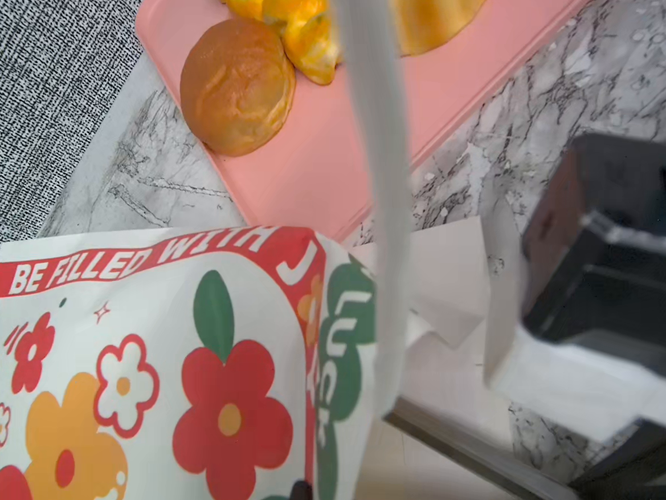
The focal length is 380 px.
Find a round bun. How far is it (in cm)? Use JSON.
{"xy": [238, 70], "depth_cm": 26.0}
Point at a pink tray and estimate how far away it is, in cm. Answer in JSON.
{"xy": [299, 182], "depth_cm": 26.6}
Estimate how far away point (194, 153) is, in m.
0.336
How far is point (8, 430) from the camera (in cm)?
17.6
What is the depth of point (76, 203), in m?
0.418
